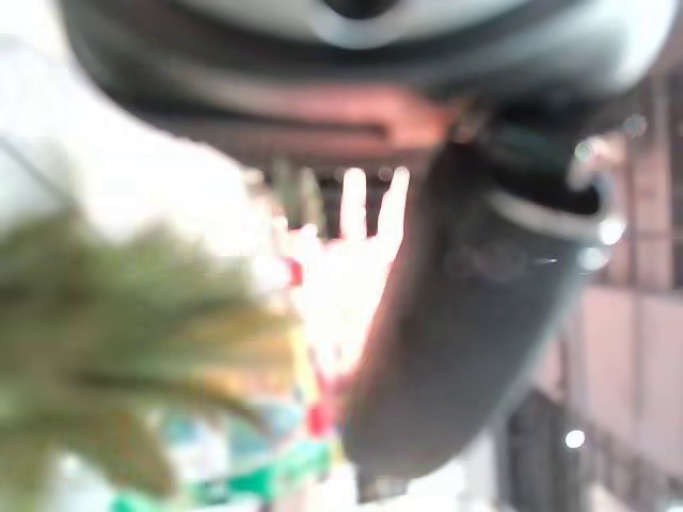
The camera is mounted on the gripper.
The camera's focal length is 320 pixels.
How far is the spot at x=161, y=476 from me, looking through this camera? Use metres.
~0.174 metres

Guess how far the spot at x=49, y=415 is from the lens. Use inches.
~6.4 inches

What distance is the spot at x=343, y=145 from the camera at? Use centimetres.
~6.7 centimetres

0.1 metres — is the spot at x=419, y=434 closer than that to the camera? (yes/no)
yes

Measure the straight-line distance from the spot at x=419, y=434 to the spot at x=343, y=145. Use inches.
~2.5 inches

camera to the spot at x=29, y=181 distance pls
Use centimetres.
~27.2 centimetres

